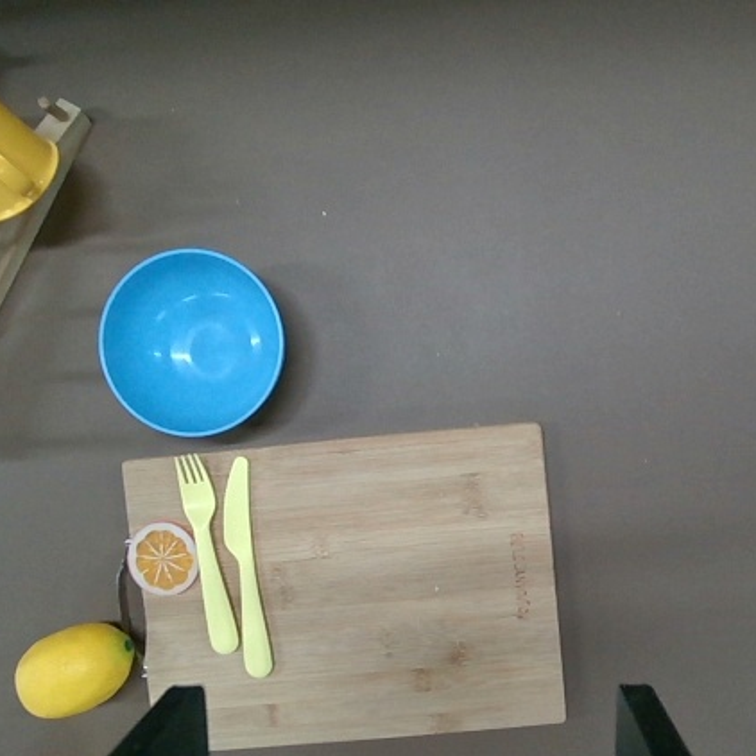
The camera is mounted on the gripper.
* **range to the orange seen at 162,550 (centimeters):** 54
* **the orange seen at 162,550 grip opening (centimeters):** 5
